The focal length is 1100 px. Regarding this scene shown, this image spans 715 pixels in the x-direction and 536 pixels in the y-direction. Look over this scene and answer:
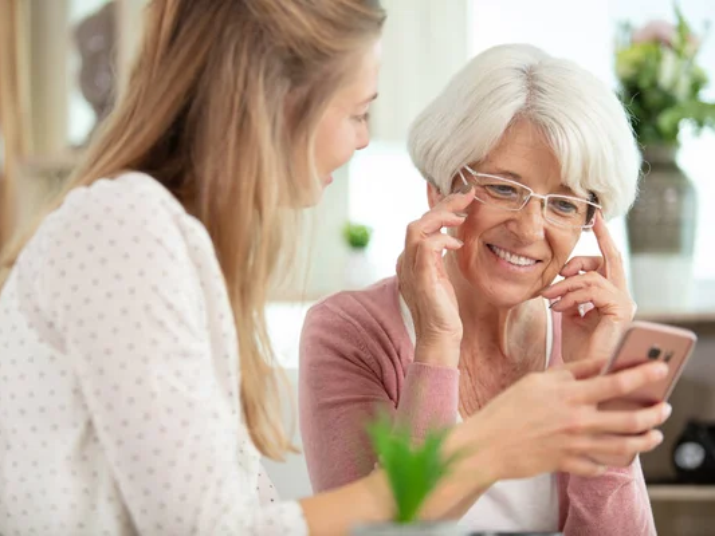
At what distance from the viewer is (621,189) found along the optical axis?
6.20 feet

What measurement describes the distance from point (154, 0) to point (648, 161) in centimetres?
202

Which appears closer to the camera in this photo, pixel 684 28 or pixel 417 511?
pixel 417 511

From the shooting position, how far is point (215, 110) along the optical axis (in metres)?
1.23

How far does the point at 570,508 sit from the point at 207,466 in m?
0.92

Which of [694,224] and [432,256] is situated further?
[694,224]

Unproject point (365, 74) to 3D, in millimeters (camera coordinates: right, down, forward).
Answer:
(10, -235, 1335)

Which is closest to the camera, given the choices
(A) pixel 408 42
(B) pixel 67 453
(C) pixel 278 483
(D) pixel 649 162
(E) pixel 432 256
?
(B) pixel 67 453

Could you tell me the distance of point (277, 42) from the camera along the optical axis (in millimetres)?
1247

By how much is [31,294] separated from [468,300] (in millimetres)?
1005

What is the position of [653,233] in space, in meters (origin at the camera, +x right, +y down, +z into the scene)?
(0.82, -0.09, 3.06)

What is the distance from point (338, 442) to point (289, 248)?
0.57 meters

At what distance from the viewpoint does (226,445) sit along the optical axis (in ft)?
3.56

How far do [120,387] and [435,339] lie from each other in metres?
0.76

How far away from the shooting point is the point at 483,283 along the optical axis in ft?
6.23

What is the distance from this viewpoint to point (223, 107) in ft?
4.04

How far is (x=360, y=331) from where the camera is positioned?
6.14 feet

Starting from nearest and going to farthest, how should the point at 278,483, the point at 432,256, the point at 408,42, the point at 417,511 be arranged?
the point at 417,511 < the point at 432,256 < the point at 278,483 < the point at 408,42

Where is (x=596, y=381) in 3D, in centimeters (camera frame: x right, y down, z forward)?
(25, 12, 117)

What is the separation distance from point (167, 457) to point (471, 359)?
101cm

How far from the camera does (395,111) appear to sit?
356 cm

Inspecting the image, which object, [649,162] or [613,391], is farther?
[649,162]

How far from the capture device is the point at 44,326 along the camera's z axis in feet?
3.68
